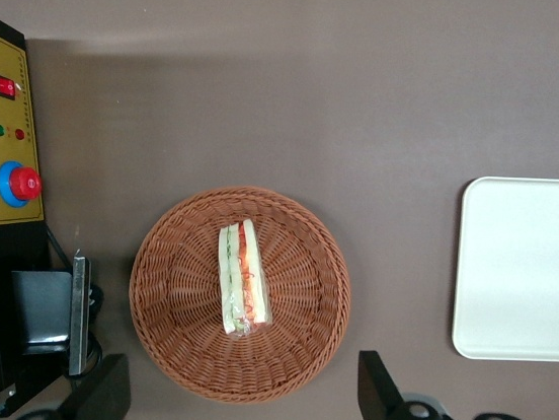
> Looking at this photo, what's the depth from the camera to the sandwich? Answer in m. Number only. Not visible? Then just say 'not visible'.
0.475
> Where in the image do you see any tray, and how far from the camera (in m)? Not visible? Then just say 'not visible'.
(536, 268), 0.549 metres
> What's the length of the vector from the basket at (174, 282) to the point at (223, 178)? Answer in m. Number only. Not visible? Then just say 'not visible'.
0.166
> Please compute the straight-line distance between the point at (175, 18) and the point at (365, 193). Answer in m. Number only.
0.361
